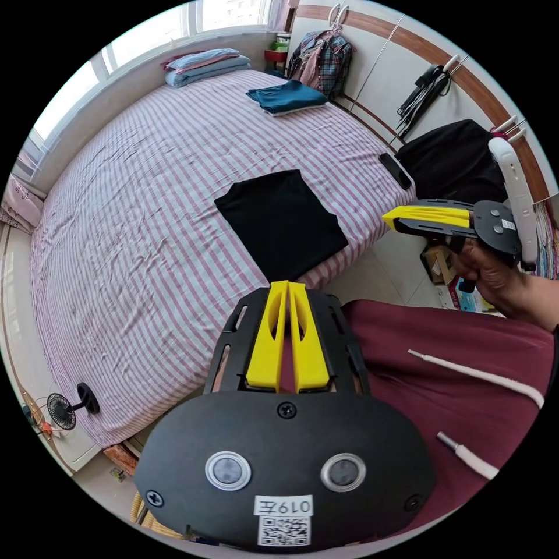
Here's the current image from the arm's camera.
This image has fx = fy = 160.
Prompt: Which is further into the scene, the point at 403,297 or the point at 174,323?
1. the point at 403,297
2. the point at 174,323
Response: 1

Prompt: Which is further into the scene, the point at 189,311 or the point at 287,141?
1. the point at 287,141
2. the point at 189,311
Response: 1

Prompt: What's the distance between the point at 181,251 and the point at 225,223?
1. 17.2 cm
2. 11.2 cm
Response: 1

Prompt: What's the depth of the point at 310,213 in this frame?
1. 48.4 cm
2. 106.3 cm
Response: 1

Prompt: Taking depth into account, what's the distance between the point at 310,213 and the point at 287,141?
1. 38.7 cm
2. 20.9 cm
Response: 1

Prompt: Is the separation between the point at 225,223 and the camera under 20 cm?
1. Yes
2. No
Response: 2

